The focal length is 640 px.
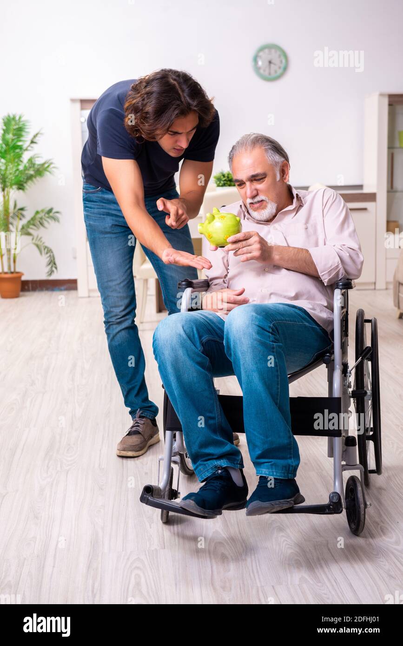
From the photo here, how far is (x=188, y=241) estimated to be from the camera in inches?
85.4

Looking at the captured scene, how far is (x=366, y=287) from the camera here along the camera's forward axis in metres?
5.51

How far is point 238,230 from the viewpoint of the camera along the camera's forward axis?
1.73 metres

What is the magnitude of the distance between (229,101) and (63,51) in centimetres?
150

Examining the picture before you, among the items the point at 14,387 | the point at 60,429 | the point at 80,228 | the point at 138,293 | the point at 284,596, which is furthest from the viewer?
the point at 80,228

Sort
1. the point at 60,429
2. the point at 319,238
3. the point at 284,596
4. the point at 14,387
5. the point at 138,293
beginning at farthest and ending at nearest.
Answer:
the point at 138,293 > the point at 14,387 > the point at 60,429 > the point at 319,238 > the point at 284,596

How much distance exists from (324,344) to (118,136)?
85cm

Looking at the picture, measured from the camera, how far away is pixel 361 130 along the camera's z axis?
5.75 meters

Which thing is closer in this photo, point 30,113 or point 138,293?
point 138,293

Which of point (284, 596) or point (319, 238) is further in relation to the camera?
point (319, 238)

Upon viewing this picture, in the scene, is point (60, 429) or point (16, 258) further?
point (16, 258)

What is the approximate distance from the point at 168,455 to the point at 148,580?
0.31 m

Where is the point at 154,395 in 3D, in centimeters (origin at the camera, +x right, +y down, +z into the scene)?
(-21, 32, 283)

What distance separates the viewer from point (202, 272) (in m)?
4.14

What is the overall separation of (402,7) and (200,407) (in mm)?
5337

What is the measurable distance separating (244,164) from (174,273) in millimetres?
456

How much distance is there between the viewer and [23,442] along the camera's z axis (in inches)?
90.1

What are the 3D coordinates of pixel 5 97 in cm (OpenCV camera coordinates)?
(-171, -197, 560)

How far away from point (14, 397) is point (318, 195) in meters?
1.67

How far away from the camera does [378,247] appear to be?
212 inches

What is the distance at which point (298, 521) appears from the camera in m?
1.68

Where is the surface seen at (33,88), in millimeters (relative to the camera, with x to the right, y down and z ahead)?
(-1472, -2051, 5598)

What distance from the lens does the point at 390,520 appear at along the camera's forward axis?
164 cm
